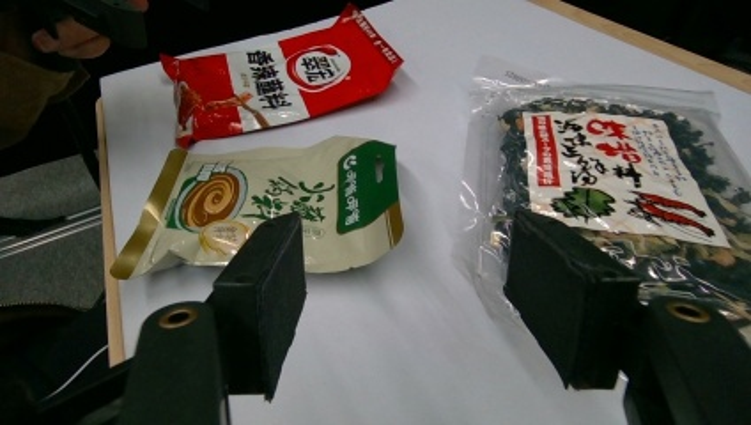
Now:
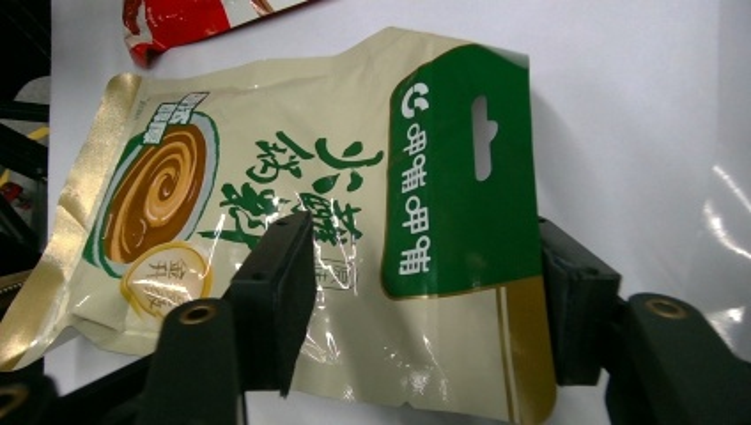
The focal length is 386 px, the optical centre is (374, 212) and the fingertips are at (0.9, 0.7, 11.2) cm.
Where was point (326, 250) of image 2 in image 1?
[308, 223]
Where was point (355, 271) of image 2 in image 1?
[323, 230]
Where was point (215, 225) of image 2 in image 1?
[249, 212]
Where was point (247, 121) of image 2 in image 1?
[261, 171]
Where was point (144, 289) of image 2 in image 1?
[212, 236]
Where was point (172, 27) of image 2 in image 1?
[206, 129]
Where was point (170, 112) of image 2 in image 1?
[212, 167]
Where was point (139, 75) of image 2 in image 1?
[185, 151]
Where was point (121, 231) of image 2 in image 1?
[192, 215]
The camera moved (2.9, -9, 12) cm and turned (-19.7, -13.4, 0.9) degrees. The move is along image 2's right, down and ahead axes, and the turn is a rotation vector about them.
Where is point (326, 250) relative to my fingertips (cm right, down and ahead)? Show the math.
In image 1: (308, 223)
Lens distortion: small
Without the rotation = (308, 223) rotated by (19.7, 13.4, -0.9) degrees = (398, 87)
Shift in y = 87 − 250 = -163 px
Pixels from centre = 87 − 212 = -125 px
Depth = (focal length × move down − pixels from centre × move ahead) / shift = (386 × (-9) − (-125) × 12) / (-163) = (-3474 − (-1500)) / (-163) = -1974 / (-163) = 12.1 cm
Right of the camera = (x − centre x) × depth / focal length = (326 − 374) × 12.1 / 386 = -1.5 cm
Down from the camera = (y − centre y) × depth / focal length = (250 − 212) × 12.1 / 386 = 1.2 cm
Offset = (right, down, depth) − fingertips = (-1.5, 1.2, 12.1) − (0.9, 0.7, 11.2) = (-2.4, 0.5, 0.9) cm
Between the fingers? maybe
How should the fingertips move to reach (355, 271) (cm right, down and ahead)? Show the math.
In image 1: (323, 230)
Lens distortion: small
Without the rotation = (323, 230) rotated by (19.7, 13.4, -0.9) degrees = (414, 93)
Shift in y = 93 − 271 = -178 px
Pixels from centre = 93 − 212 = -119 px
Depth = (focal length × move down − pixels from centre × move ahead) / shift = (386 × (-9) − (-119) × 12) / (-178) = (-3474 − (-1428)) / (-178) = -2046 / (-178) = 11.5 cm
Right of the camera = (x − centre x) × depth / focal length = (355 − 374) × 11.5 / 386 = -0.6 cm
Down from the camera = (y − centre y) × depth / focal length = (271 − 212) × 11.5 / 386 = 1.8 cm
Offset = (right, down, depth) − fingertips = (-0.6, 1.8, 11.5) − (0.9, 0.7, 11.2) = (-1.5, 1.1, 0.3) cm
Between the fingers? maybe
